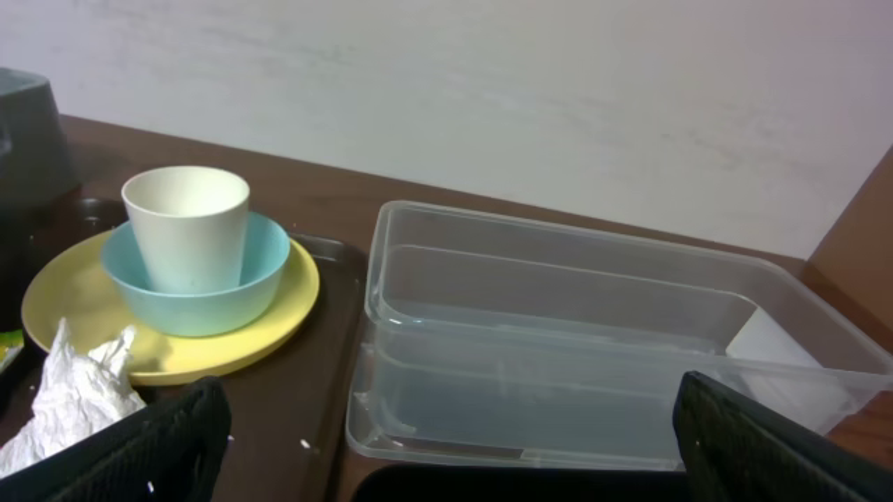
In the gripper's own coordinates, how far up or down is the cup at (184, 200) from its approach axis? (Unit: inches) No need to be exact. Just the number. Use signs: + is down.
1
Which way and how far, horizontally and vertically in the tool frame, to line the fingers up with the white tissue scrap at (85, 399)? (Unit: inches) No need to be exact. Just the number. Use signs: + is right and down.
(-7, 3)
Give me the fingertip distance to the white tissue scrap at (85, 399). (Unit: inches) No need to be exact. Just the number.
9
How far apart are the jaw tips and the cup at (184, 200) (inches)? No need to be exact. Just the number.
12
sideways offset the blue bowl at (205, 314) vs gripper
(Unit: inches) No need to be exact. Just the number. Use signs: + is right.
-6
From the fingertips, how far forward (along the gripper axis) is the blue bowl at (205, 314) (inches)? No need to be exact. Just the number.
7
